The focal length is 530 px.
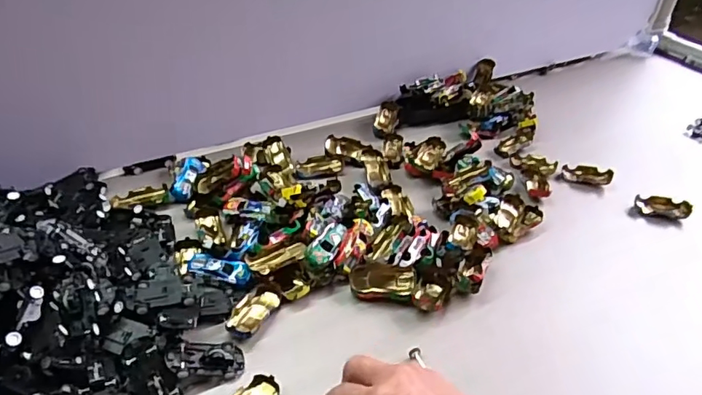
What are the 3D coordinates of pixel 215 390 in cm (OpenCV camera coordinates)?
(-11.1, 15.8, 43.0)

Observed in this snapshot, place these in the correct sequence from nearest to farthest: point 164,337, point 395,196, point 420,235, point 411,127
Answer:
1. point 164,337
2. point 420,235
3. point 395,196
4. point 411,127

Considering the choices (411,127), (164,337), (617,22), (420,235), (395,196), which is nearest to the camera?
(164,337)

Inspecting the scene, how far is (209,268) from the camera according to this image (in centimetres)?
51.6

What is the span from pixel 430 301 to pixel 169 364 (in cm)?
24.6

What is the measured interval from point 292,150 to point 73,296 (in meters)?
0.336

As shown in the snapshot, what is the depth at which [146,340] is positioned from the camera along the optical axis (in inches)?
16.75

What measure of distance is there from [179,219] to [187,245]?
0.062 metres

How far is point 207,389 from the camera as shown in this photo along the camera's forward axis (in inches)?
17.00

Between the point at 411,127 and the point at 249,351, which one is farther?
the point at 411,127

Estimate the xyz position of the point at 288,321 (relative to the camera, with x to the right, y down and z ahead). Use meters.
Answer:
(-0.058, 0.116, 0.490)

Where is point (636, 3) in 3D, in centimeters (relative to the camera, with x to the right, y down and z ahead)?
(57.1, -38.8, 105.1)

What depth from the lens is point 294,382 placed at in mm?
439

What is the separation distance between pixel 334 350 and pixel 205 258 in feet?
0.528

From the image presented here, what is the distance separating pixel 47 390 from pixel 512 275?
51.7cm

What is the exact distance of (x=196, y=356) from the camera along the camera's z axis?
17.10 inches

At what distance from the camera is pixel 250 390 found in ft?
1.394

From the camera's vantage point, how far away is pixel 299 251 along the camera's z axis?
0.533 meters

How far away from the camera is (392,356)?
47.3 centimetres

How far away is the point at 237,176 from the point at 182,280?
0.162 m

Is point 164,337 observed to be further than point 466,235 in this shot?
No

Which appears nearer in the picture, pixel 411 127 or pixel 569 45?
pixel 411 127

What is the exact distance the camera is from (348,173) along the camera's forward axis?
680mm
